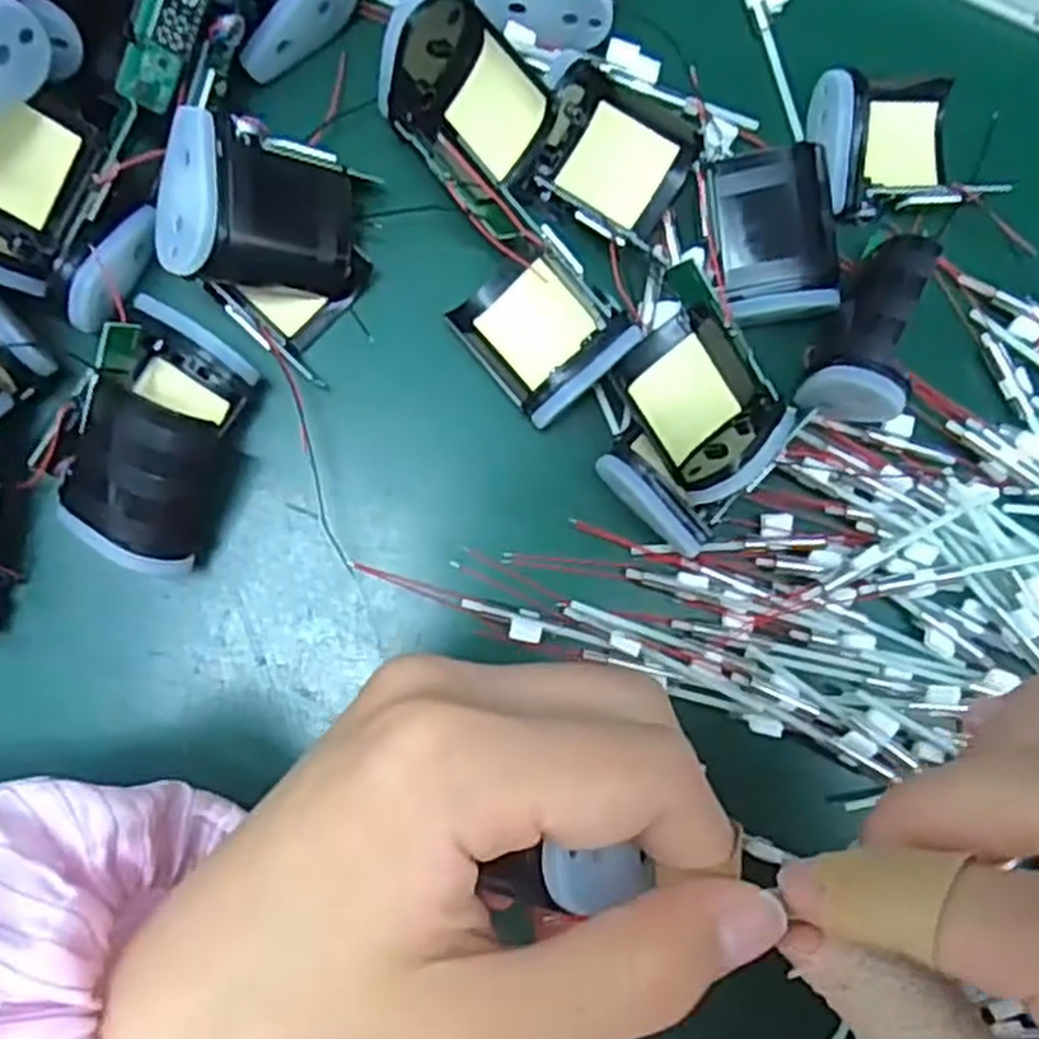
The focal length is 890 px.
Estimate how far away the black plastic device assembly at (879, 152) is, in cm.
24.4
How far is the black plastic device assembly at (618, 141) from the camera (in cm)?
24.0
